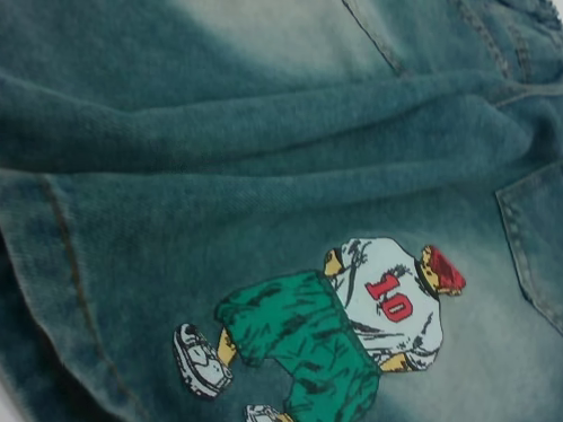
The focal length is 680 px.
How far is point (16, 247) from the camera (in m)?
0.18
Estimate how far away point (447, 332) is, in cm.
29.0
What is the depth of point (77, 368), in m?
0.19
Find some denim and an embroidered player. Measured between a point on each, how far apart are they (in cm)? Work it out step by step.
Denim: pixel (182, 149), depth ≈ 23.4 cm
Embroidered player: pixel (342, 326), depth ≈ 25.6 cm
Offset across the image ≈ 8.5 cm
Depth offset = 25.6 - 23.4 = 2.2 cm
Distance = sqrt(offset across the image^2 + depth offset^2) = sqrt(8.5^2 + 2.2^2) = 8.8 cm
